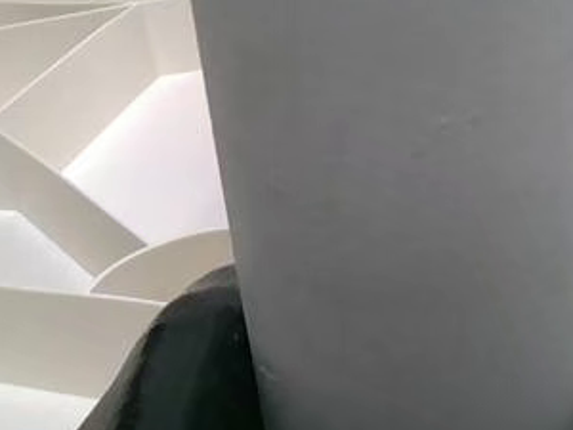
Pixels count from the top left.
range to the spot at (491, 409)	61 mm
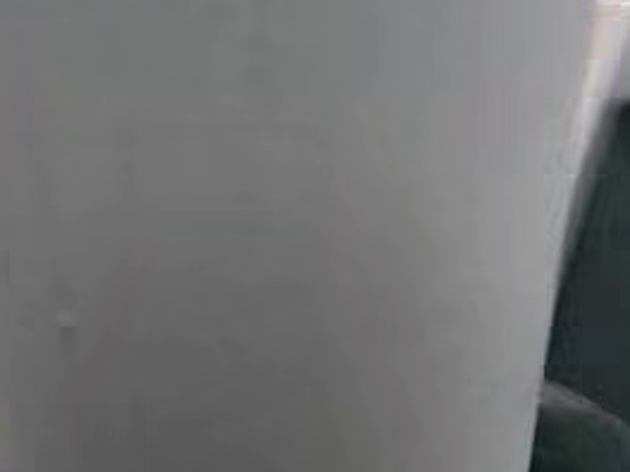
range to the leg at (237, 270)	51 mm
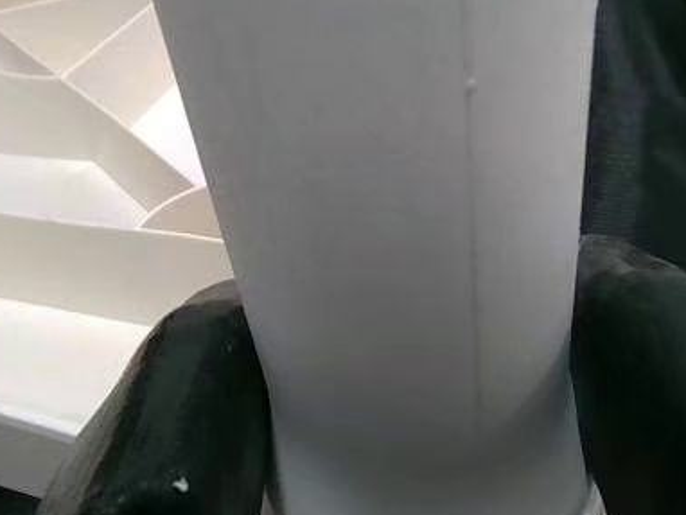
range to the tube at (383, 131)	56 mm
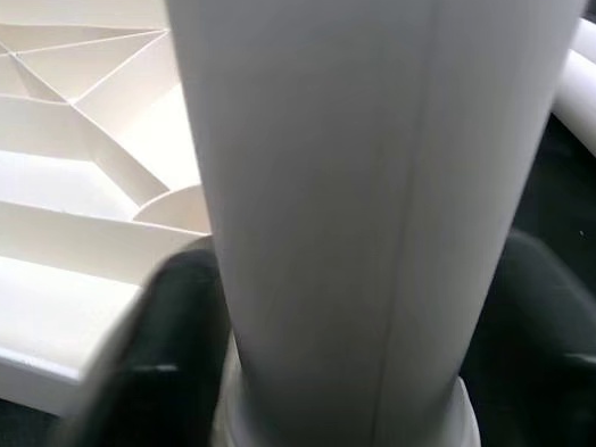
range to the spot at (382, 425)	63 mm
